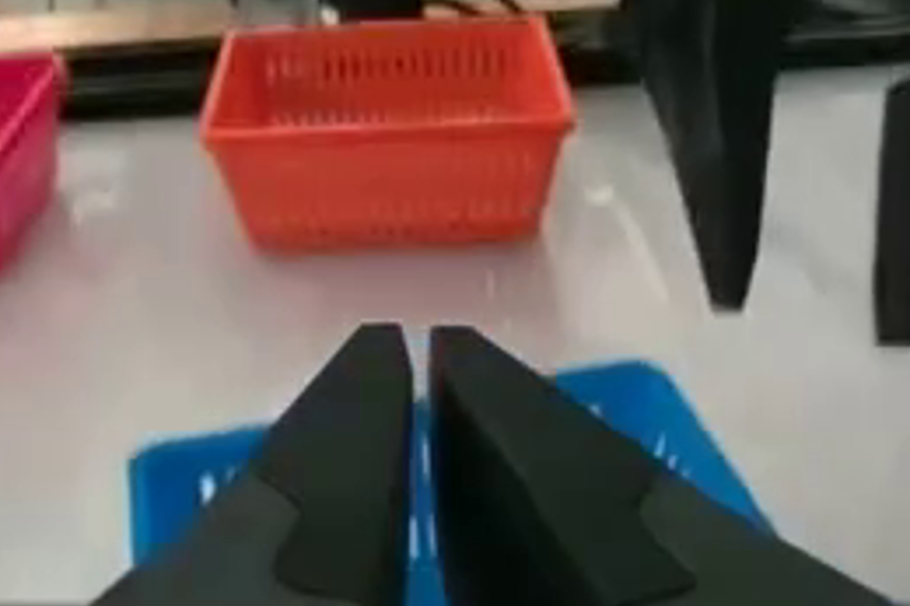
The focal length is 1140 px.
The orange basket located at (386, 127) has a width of 14.7 centimeters.
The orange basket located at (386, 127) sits 45.1 centimeters from the camera.
